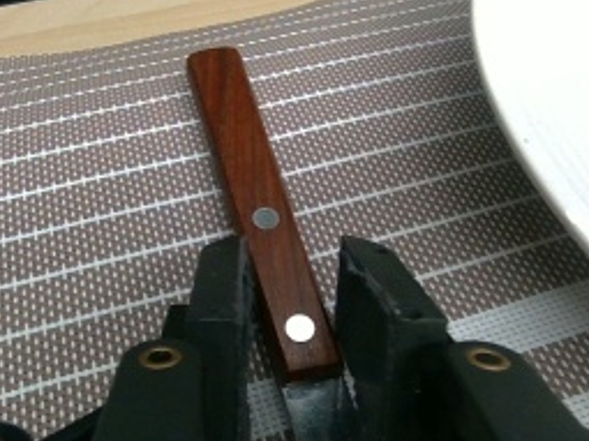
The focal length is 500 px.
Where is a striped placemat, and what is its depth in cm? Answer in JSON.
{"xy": [70, 206], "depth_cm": 12.8}
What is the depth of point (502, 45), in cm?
10.6
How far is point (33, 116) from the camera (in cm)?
14.7
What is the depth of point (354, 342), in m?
0.084
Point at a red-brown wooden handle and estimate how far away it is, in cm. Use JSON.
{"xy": [306, 359], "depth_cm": 8.6}
